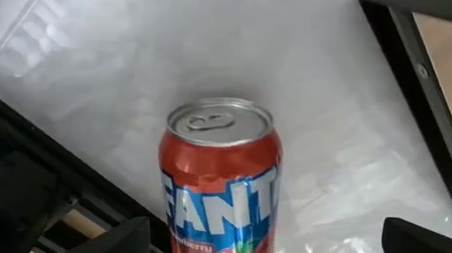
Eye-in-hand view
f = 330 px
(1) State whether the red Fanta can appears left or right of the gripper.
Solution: left
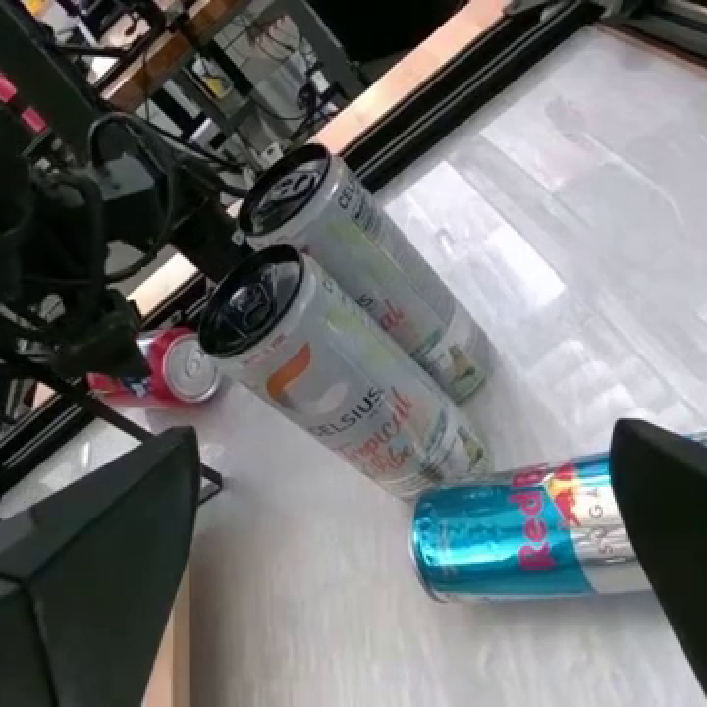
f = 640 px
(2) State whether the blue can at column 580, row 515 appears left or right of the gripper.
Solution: right
